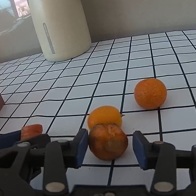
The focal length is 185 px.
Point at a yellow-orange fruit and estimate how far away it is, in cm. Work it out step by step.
Location: (104, 117)
Endpoints: (87, 117), (121, 115)
Apparent size = √((121 - 87)² + (117 - 115)²) = 34 px
True size ≈ 3.6 cm
Distance = focal length · true size / apparent size = 185 · 3.6 / 34 = 19.6 cm
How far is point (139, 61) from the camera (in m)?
0.345
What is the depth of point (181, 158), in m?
0.084
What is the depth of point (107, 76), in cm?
32.2
